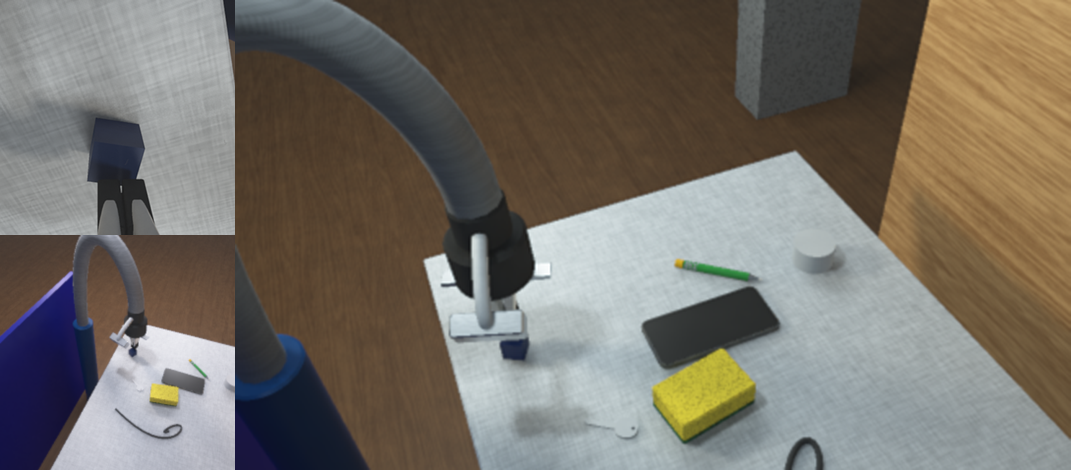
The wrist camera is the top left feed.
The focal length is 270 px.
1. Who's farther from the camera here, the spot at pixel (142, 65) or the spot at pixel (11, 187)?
spot at pixel (11, 187)
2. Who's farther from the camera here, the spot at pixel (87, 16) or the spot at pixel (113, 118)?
spot at pixel (113, 118)
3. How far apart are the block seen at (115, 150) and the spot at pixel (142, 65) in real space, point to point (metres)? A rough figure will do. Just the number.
0.04
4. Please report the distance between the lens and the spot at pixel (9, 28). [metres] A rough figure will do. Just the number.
0.12
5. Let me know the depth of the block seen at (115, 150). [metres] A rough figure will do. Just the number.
0.13
